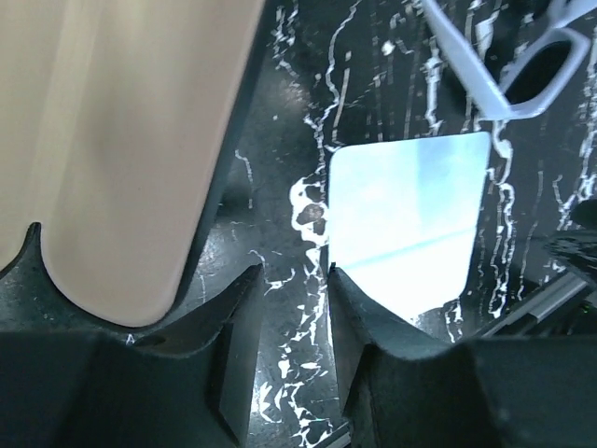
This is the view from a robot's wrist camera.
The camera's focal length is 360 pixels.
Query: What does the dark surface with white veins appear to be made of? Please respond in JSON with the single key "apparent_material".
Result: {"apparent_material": "marble or a marble-patterned material"}
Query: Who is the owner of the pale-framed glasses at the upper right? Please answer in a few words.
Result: The photo cannot show that.
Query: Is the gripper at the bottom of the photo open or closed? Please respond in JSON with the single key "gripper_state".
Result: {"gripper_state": "open"}
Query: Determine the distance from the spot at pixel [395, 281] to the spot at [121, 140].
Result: approximately 0.193 m
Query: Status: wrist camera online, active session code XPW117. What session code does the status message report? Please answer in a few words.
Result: XPW117
